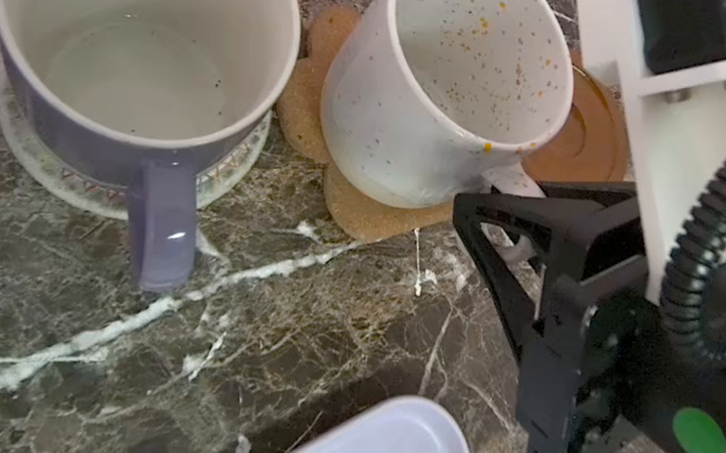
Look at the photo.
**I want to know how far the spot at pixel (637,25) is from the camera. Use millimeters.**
147 millimeters.

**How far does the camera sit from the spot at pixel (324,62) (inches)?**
12.0 inches.

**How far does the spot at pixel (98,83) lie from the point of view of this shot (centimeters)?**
26.3 centimeters.

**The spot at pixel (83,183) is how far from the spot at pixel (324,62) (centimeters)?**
12.1 centimeters.

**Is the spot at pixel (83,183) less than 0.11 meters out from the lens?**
No.

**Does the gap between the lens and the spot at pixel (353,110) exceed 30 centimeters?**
No.

